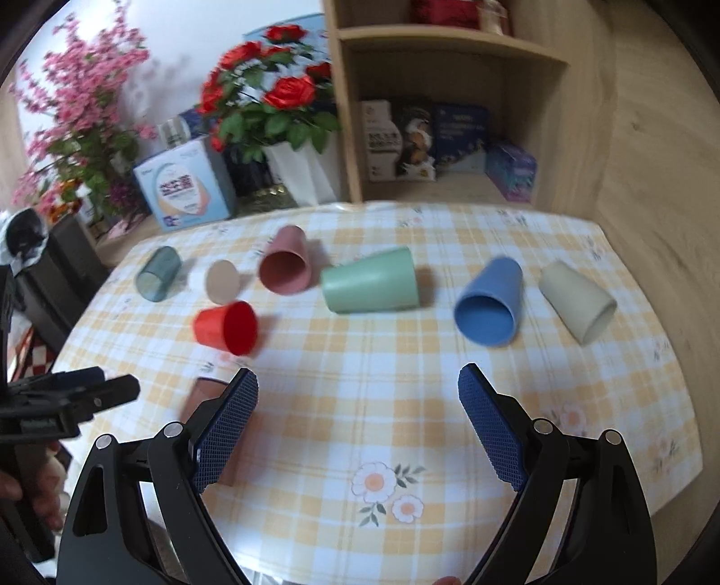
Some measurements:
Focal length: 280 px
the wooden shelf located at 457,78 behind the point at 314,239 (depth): 2.8 in.
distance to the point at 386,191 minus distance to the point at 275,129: 10.2 in.
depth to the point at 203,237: 21.7 in.
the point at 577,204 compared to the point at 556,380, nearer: The point at 556,380.
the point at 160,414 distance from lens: 10.1 in.
